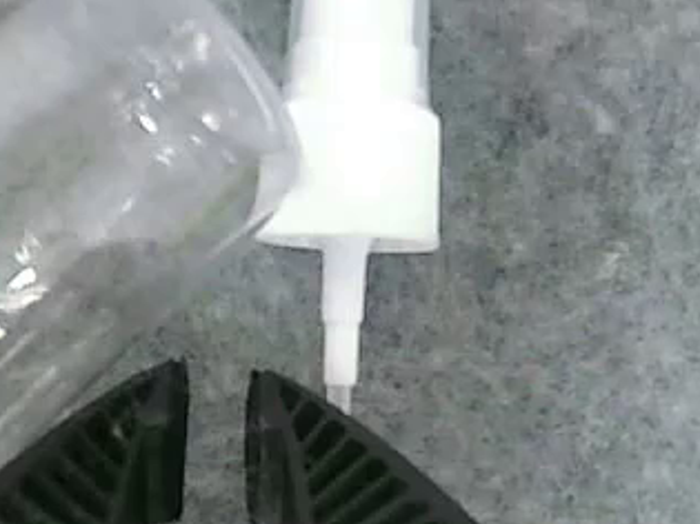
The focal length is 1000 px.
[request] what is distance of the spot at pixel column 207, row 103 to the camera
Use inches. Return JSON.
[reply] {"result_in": 5.5}
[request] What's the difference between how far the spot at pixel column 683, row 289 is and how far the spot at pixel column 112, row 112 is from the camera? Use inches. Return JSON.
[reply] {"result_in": 1.1}
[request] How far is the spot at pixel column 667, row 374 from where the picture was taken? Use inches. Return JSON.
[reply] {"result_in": 6.5}
